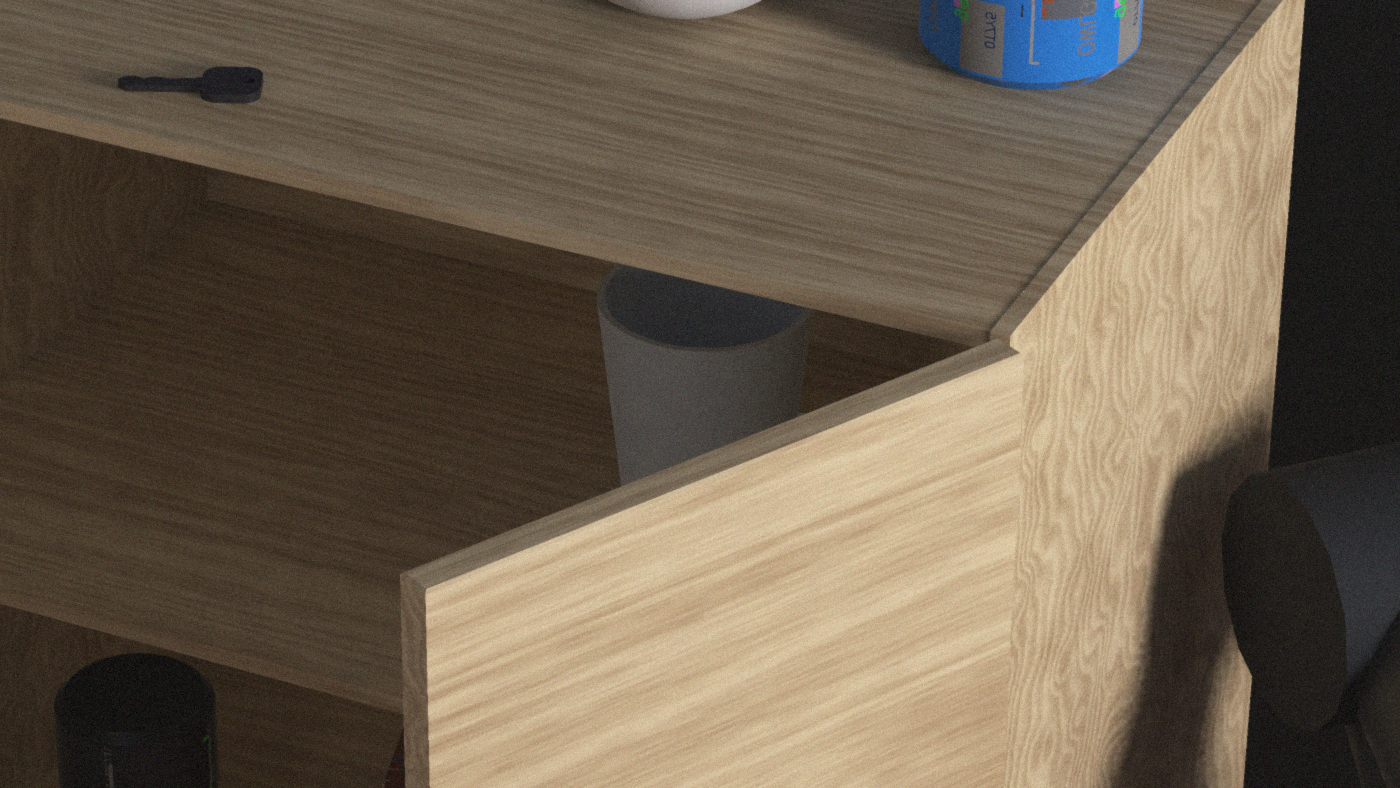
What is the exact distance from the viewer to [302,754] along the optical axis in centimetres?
226.2

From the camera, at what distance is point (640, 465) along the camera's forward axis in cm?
196.5

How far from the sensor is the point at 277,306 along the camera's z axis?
2169 mm

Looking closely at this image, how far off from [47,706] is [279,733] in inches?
4.48

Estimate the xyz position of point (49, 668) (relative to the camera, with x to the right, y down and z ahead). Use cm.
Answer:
(-28.3, 11.9, 221.1)

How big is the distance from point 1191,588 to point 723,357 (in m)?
0.225

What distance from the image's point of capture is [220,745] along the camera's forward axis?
226.7cm

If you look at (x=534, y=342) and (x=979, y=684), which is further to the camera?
(x=534, y=342)

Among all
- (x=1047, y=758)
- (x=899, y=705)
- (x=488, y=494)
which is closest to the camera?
(x=899, y=705)

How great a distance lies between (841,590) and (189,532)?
398 millimetres

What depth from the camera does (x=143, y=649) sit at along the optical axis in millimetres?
2291

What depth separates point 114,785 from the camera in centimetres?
207.1

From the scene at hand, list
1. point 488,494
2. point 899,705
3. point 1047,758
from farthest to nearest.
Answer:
point 488,494 > point 1047,758 > point 899,705

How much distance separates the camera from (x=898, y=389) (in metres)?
1.691

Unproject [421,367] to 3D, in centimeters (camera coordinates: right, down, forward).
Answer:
(-11.6, -1.1, 212.7)

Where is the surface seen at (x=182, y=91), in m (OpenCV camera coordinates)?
(-0.190, -0.111, 1.867)

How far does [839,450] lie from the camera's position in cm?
167.5

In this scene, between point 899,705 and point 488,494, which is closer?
point 899,705

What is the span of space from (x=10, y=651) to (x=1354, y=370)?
61.0cm

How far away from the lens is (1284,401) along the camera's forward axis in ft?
7.622

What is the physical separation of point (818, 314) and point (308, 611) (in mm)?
290

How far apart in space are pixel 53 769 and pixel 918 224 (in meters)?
0.618

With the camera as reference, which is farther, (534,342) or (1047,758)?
(534,342)
